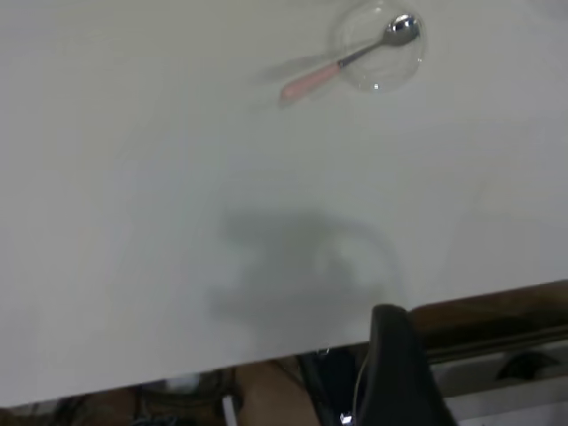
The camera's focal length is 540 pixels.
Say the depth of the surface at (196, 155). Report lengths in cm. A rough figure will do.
53 centimetres or so.

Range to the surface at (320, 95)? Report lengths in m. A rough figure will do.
Its depth is about 0.53 metres.

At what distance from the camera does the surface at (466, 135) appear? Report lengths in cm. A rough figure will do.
That's 52 centimetres.

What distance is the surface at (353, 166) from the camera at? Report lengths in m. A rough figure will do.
0.53 metres from the camera.

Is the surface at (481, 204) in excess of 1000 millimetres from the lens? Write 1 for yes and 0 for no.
0

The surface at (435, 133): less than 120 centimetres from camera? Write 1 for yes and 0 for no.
1

